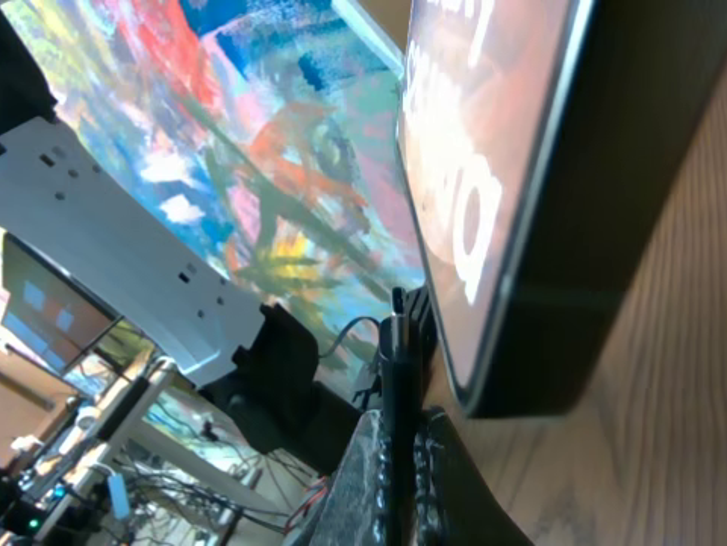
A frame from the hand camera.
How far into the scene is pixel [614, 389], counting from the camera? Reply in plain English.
Pixel [614, 389] appears at a camera distance of 30.5 centimetres.
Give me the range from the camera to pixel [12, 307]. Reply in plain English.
The depth of pixel [12, 307] is 203.2 centimetres.
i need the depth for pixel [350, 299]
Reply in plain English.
The camera is separated from pixel [350, 299] by 131.0 centimetres.
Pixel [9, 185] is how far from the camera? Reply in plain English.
Pixel [9, 185] has a depth from the camera of 29.0 centimetres.
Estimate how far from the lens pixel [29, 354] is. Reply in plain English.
The range from the camera to pixel [29, 354] is 338.9 centimetres.
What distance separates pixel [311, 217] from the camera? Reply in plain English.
From the viewpoint of this photo, pixel [311, 217] is 115.1 centimetres away.
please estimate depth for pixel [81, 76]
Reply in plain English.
The depth of pixel [81, 76] is 110.7 centimetres.
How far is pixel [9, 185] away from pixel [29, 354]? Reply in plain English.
Pixel [9, 185] and pixel [29, 354] are 375.0 centimetres apart.
